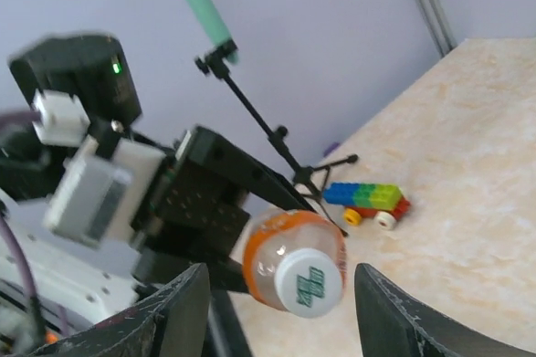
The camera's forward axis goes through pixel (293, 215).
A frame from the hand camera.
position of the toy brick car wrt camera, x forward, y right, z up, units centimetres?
[55.9, 11.1, 2.0]
